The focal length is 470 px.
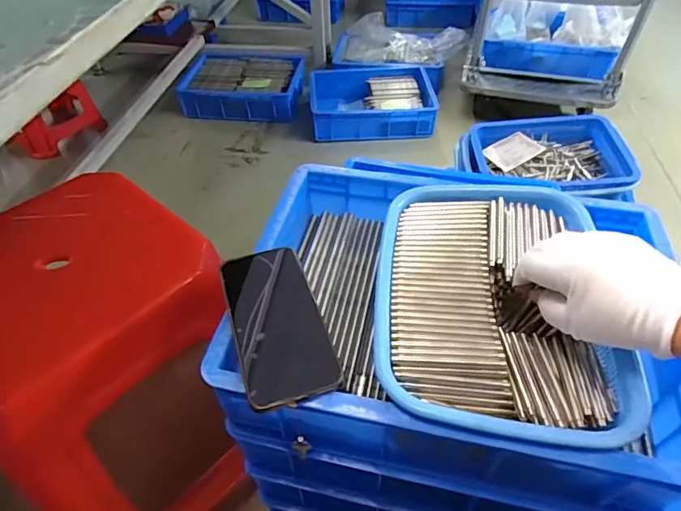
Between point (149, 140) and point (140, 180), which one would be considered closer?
point (140, 180)

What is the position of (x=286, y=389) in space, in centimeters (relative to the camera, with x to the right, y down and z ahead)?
(-4.2, 10.4, 36.5)

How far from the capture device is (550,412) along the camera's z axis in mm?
364

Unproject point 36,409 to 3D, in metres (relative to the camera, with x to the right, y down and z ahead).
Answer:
(-0.279, 0.141, 0.430)

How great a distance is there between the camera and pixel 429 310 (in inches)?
16.87

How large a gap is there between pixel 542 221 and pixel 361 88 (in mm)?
1256

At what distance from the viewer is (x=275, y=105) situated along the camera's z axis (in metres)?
1.574

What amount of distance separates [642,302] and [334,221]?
0.355 meters

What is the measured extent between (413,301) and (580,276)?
143mm

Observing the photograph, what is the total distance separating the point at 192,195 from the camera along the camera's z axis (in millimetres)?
1323

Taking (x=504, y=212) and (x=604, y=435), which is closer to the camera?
(x=604, y=435)

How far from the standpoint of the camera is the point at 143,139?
157.9cm

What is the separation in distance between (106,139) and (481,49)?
47.93 inches

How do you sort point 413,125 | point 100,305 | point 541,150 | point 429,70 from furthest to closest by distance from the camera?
point 429,70 → point 413,125 → point 541,150 → point 100,305

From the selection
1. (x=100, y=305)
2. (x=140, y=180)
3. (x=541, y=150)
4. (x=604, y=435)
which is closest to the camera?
(x=604, y=435)

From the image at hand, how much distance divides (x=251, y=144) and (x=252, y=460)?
1.202m

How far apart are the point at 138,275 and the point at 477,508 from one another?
445 millimetres

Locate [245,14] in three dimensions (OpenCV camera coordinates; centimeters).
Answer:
(-42.9, -108.5, 210.8)

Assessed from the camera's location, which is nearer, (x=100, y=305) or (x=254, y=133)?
(x=100, y=305)

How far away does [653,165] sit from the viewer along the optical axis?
1.376 metres

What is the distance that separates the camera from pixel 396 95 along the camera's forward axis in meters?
1.600

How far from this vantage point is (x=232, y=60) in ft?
5.628

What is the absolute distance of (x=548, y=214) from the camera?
50.5cm
